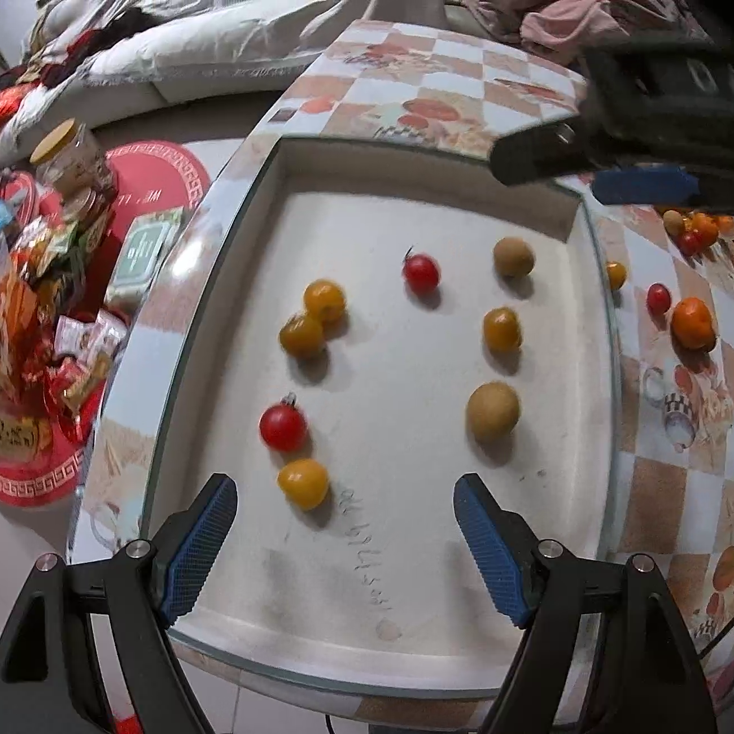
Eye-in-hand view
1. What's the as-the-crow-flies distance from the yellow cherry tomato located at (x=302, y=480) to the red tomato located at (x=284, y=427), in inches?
1.0 in.
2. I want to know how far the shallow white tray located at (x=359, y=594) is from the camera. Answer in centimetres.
14.3 cm.
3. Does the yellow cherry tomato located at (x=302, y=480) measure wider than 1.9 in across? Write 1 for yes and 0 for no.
0
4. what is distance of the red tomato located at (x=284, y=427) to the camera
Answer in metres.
0.148 m.
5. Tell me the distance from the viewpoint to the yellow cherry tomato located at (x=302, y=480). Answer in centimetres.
14.1 cm.
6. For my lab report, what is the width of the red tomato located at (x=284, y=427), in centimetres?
2.1 cm.
